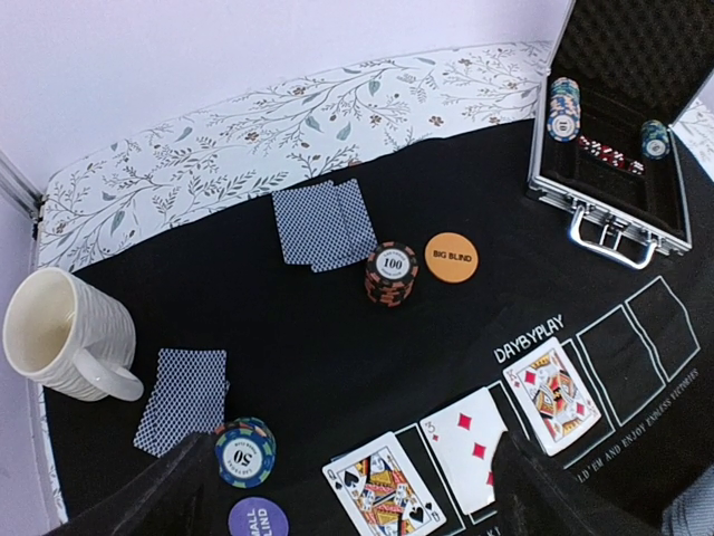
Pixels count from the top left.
- In this picture, how far from the camera is the open silver case?
- ~12.6 in
- how wide would u say the orange disc at [451, 257] is
- ~1.9 in
- closer to camera: the purple disc at [258, 519] or the orange disc at [451, 257]?
- the purple disc
- Distance of the cream mug from the lens?
- ~10.4 in
